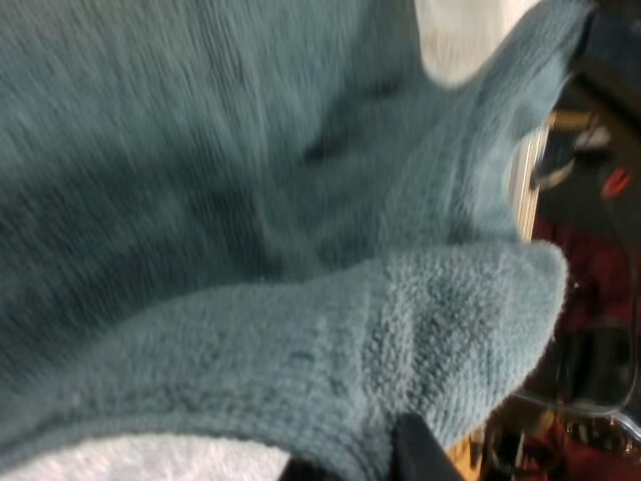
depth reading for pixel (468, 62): 39.6 cm
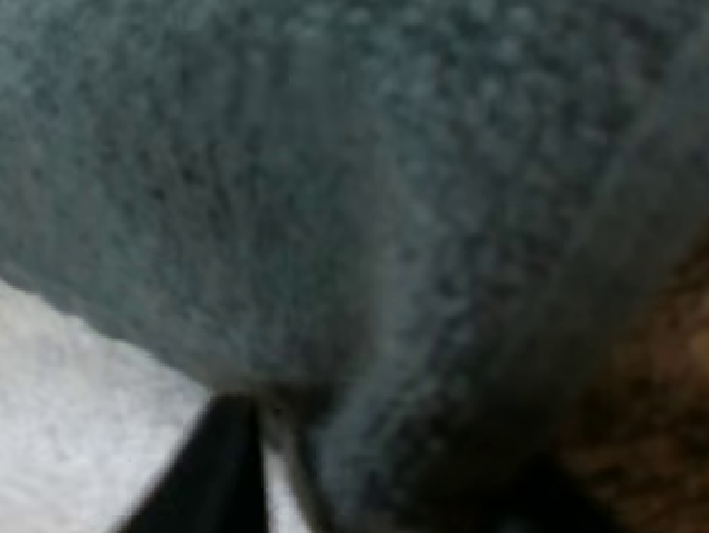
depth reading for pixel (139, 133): 12.1 cm
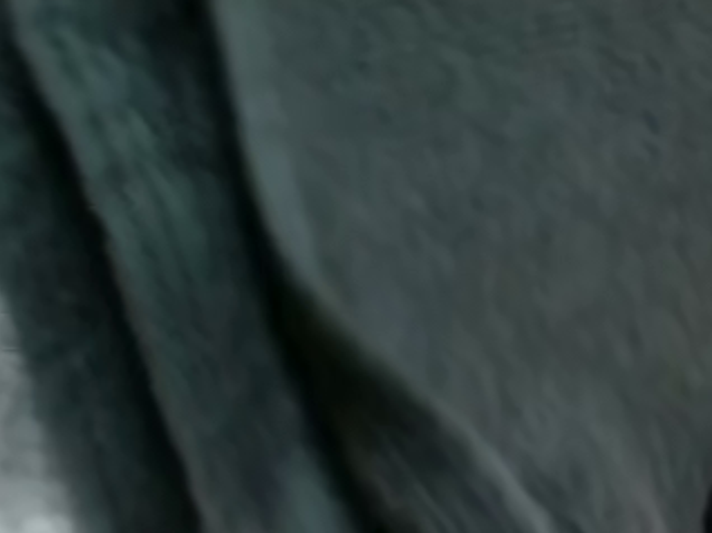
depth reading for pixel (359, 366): 15.4 cm
